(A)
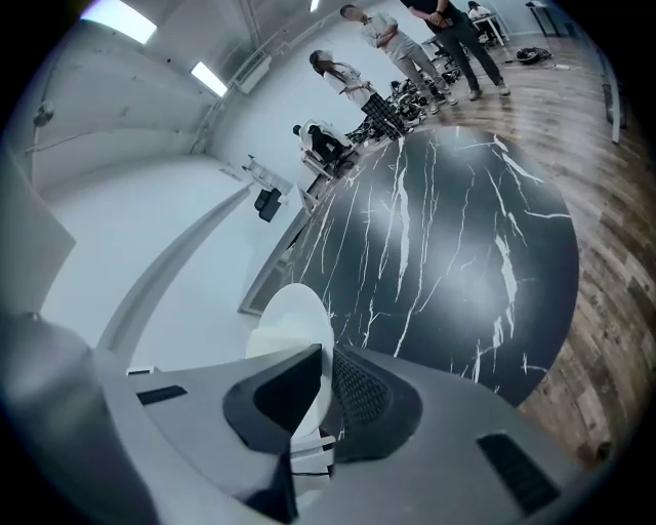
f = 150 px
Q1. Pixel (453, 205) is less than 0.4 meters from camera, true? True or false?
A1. true

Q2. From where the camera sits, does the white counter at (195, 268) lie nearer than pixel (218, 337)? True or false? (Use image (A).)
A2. false

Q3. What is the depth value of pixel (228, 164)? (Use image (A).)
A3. 3.10 meters

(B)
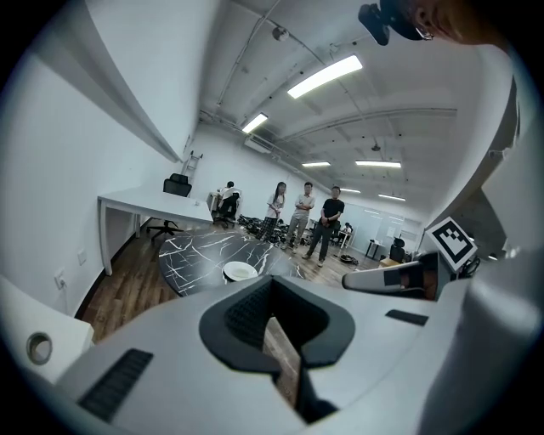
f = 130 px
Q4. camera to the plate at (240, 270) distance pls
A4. 0.55 meters

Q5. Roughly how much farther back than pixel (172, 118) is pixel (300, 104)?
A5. 1.05 meters

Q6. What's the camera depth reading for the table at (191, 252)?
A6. 0.55 meters

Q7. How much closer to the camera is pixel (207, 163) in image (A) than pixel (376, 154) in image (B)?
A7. 0.80 meters

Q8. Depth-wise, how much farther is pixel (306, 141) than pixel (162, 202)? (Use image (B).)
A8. 3.11 meters

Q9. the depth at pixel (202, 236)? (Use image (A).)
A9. 1.37 meters

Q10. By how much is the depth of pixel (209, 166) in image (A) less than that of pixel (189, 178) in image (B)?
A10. 1.21 meters

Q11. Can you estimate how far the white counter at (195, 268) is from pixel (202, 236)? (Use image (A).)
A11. 0.47 meters

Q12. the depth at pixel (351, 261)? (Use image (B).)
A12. 3.57 meters

